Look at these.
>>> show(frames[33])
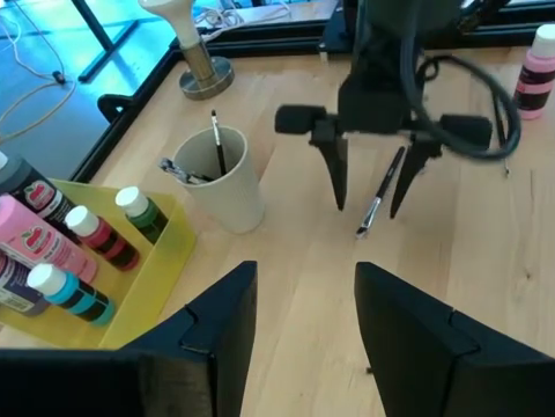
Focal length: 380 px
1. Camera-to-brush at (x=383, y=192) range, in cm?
42.8 cm
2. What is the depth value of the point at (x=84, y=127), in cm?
231.7 cm
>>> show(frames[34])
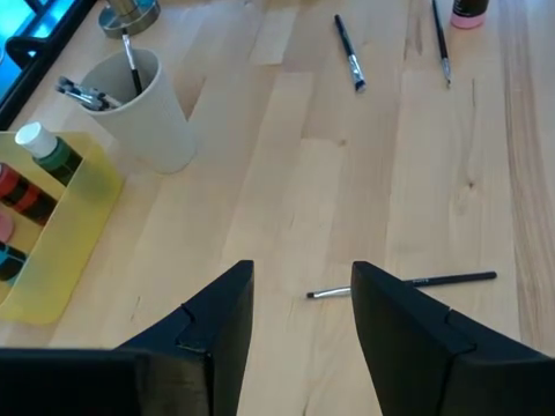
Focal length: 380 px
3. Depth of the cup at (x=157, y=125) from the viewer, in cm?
34.1 cm
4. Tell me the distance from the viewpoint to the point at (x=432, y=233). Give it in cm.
30.8 cm
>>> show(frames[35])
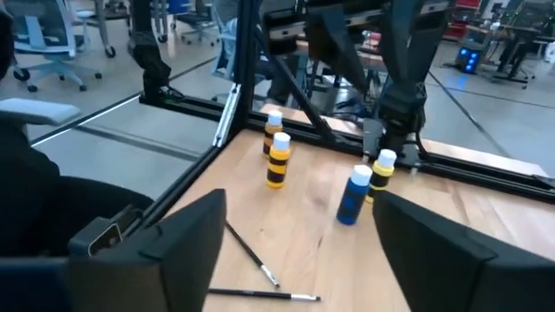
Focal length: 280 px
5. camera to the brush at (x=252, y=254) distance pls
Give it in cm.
37.9 cm
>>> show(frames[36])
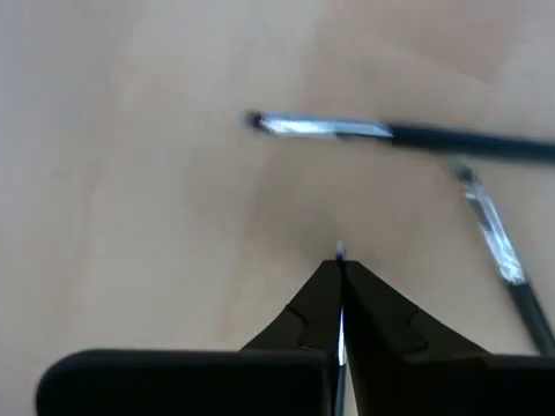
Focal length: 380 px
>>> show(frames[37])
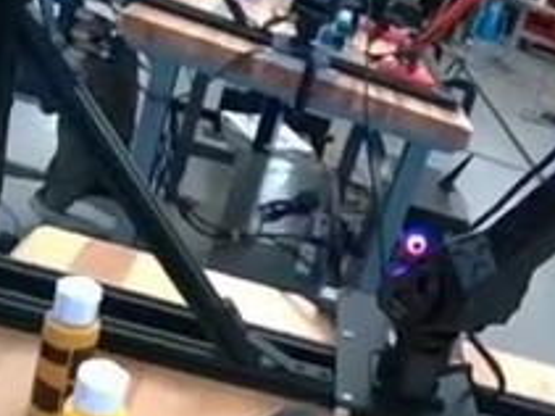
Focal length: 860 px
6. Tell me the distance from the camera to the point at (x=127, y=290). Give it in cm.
75.4 cm
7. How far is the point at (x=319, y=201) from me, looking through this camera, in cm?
301.6 cm
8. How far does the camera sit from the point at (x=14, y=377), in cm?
63.6 cm
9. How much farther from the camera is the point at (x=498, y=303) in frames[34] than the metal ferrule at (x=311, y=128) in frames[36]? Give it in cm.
16.8 cm
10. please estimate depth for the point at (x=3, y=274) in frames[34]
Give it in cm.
34.9 cm
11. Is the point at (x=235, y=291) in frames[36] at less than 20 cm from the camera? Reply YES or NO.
YES
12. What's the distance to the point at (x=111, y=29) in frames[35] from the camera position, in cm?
364.3 cm
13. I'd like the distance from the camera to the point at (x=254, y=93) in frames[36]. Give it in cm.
10.3 cm
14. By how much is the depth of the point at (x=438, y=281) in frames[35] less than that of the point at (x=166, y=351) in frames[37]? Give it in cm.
62.3 cm
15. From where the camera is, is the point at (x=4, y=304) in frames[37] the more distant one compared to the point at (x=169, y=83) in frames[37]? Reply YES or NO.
NO
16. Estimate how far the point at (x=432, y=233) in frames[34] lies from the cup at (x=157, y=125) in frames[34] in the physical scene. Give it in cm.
25.8 cm
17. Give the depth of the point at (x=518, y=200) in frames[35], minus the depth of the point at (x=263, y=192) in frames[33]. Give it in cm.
9.9 cm
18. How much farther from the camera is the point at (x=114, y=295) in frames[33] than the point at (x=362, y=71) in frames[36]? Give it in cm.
34.3 cm
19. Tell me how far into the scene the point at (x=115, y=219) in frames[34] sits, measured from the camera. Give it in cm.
38.8 cm
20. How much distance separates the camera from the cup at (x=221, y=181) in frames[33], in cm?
35.7 cm
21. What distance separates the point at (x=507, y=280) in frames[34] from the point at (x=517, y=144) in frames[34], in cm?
12.8 cm
